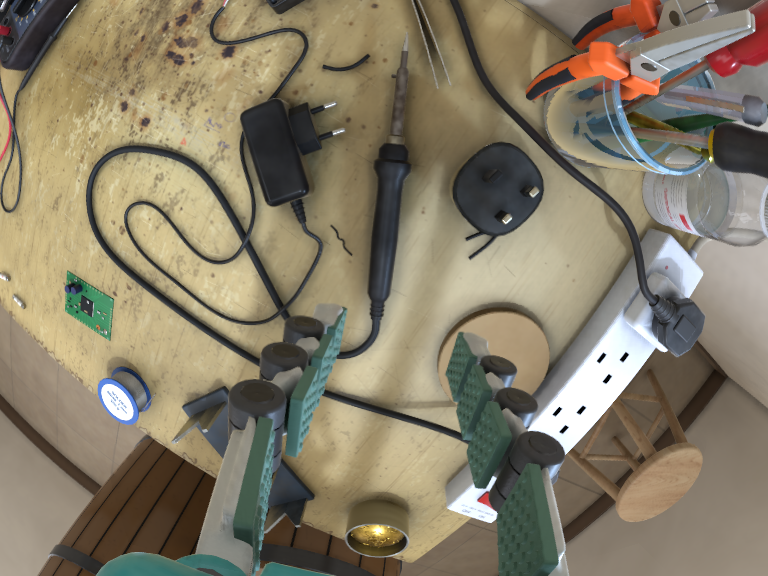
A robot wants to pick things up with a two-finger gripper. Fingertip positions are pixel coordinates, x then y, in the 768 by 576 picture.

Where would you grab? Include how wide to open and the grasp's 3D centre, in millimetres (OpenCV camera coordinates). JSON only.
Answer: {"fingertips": [[485, 250], [504, 125]], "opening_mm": 79, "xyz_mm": [68, -61, 219]}

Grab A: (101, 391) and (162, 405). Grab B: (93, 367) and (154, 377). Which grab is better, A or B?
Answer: A

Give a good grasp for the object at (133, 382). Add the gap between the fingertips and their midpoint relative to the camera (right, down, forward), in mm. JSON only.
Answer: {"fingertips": [[105, 363], [151, 419]], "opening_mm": 74, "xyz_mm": [-259, 106, 311]}

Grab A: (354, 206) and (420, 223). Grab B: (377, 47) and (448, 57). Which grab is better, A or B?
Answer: A

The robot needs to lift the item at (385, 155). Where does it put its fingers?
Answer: [[358, 204], [417, 217]]

